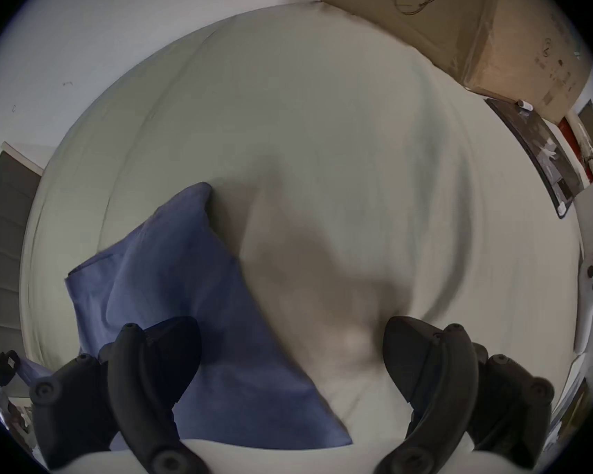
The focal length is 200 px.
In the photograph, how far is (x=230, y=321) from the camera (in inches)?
3.28

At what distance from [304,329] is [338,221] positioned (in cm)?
5.0

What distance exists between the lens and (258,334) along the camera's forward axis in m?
0.081

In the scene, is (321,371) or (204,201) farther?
(204,201)

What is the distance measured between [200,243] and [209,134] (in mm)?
78

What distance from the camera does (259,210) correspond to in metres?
0.094

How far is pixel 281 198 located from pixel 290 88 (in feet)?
0.320

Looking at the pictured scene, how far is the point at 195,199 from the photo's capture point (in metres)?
0.094

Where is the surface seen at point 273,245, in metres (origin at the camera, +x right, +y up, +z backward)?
(-0.010, -0.004, -0.088)

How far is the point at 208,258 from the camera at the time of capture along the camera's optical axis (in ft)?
0.294

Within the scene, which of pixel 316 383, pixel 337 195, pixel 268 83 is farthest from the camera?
pixel 268 83

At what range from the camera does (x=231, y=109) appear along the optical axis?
119 mm

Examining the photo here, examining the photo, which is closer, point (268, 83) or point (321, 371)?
point (321, 371)

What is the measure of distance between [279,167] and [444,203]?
0.304ft

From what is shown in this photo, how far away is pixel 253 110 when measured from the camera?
0.116 m

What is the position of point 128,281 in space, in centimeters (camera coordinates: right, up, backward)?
(-9.9, -2.7, -8.6)

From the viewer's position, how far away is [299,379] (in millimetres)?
74

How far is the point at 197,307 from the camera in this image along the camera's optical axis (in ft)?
0.280

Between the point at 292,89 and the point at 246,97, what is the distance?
0.036 meters

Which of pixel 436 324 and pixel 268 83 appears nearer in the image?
pixel 436 324

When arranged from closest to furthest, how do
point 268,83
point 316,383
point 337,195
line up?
point 316,383, point 337,195, point 268,83

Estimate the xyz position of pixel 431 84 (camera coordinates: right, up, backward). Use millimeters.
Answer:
(128, 141, -117)

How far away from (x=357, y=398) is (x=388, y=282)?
55 millimetres
